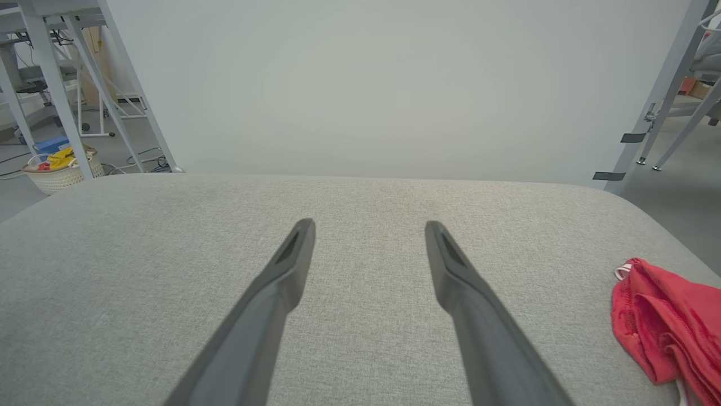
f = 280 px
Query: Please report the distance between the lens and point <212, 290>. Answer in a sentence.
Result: Looking through the camera, point <212, 290> is about 28cm away.
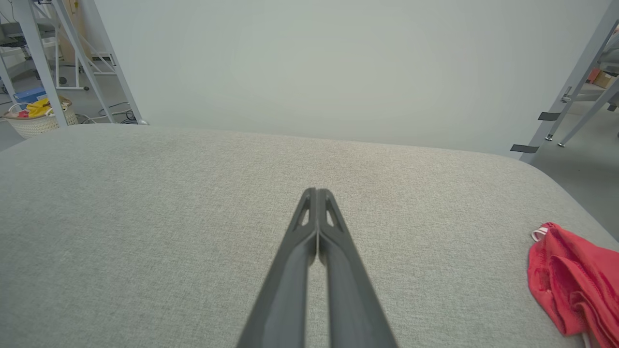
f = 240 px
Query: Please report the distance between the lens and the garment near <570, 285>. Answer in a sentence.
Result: Looking through the camera, the garment near <570, 285> is about 20cm away.
